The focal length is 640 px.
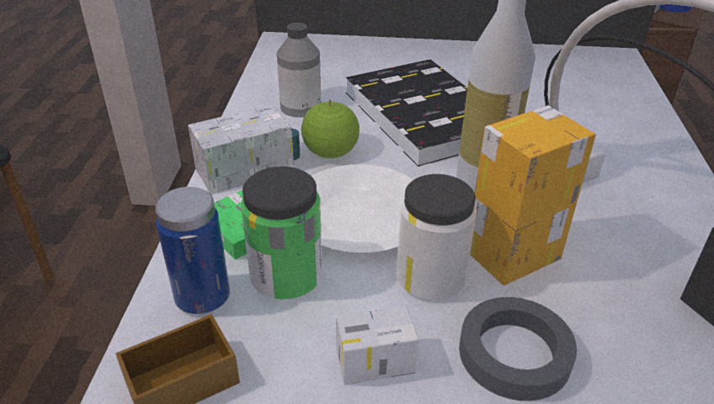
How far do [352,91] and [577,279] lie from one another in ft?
1.629

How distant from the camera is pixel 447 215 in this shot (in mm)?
638

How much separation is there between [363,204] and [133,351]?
0.349 metres

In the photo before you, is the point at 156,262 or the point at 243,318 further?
the point at 156,262

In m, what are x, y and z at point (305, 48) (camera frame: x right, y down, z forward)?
(-0.078, -0.231, 0.967)

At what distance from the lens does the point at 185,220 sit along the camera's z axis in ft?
2.007

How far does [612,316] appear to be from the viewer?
69.8cm

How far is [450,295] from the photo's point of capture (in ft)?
2.323

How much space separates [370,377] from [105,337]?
1.401 m

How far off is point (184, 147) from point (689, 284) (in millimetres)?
2172

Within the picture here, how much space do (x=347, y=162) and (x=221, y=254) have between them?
0.309m

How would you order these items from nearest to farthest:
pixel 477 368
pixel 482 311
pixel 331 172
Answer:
pixel 477 368 < pixel 482 311 < pixel 331 172

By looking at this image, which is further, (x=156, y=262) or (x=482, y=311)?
(x=156, y=262)

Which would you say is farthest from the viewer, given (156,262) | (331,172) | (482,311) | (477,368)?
(331,172)

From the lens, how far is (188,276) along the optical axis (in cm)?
65.1

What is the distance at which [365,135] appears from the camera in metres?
0.982

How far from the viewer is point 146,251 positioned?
209.1 cm

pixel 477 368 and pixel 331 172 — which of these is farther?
pixel 331 172

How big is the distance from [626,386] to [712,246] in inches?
6.76

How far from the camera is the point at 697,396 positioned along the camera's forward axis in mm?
618

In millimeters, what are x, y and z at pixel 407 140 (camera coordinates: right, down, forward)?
(73, -88, 928)

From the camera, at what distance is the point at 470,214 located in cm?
65.4

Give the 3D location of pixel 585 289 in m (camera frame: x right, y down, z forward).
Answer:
(0.259, 0.100, 0.729)
